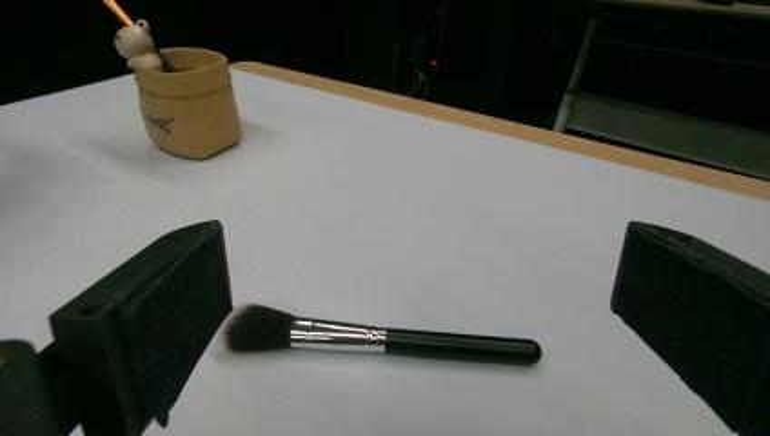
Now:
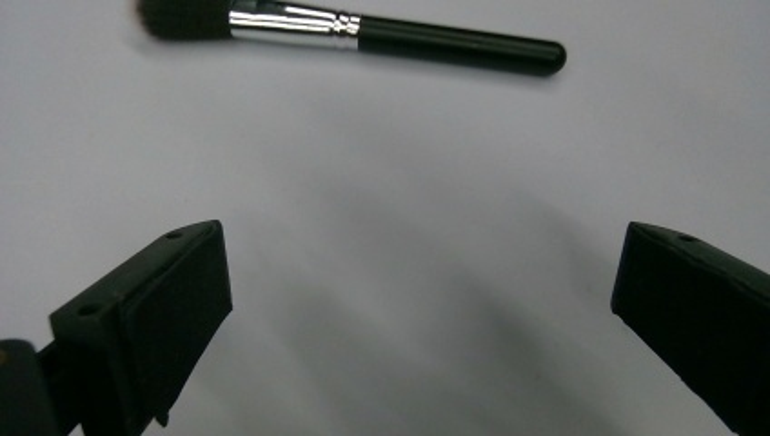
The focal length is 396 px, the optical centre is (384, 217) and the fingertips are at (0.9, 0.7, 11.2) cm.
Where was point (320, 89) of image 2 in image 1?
[356, 387]
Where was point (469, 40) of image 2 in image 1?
[467, 343]
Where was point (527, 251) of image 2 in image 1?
out of view
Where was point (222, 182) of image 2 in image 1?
out of view
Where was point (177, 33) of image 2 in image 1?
[249, 347]
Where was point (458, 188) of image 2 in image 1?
out of view
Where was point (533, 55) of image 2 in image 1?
[516, 350]
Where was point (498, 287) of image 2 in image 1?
out of view
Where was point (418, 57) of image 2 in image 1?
[430, 356]
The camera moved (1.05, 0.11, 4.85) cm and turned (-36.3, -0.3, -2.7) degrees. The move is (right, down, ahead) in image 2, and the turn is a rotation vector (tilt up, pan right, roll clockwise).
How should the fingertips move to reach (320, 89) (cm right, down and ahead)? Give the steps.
Match in image 1: (356, 387)
Lens distortion: small
Without the rotation = (356, 387) rotated by (36.3, 0.3, 2.7) degrees = (358, 124)
Parallax in x = 358 - 320 = 38 px
Pixels from centre = 358 - 384 = -26 px
Depth = (focal length * move right - pixels from centre * move ahead) / parallax = (396 * 1.05 - (-26) * 4.85) / 38 = (415.8 - (-126.1)) / 38 = 541.9 / 38 = 14.3 cm
Right of the camera = (x - centre x) * depth / focal length = (320 - 384) * 14.3 / 396 = -2.3 cm
Down from the camera = (y - centre y) * depth / focal length = (89 - 217) * 14.3 / 396 = -4.6 cm
From the fingertips = (right, down, depth) - fingertips = (-2.3, -4.6, 14.3) - (0.9, 0.7, 11.2) = (-3.2, -5.3, 3.1) cm
If I closed now, would that point be between the fingertips? no
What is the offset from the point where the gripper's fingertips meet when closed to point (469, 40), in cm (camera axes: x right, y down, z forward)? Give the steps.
Match in image 1: (467, 343)
Lens distortion: small
Without the rotation = (467, 343) rotated by (36.3, 0.3, 2.7) degrees = (470, 87)
Parallax in y = 87 - 40 = 47 px
Pixels from centre = 87 - 217 = -130 px
Depth = (focal length * move down - pixels from centre * move ahead) / parallax = (396 * 0.11 - (-130) * 4.85) / 47 = (43.56 - (-630.5)) / 47 = 674.06 / 47 = 14.3 cm
Right of the camera = (x - centre x) * depth / focal length = (469 - 384) * 14.3 / 396 = 3.1 cm
Down from the camera = (y - centre y) * depth / focal length = (40 - 217) * 14.3 / 396 = -6.4 cm
From the fingertips = (right, down, depth) - fingertips = (3.1, -6.4, 14.3) - (0.9, 0.7, 11.2) = (2.2, -7.1, 3.1) cm
If I closed now, would that point be between the fingertips? no
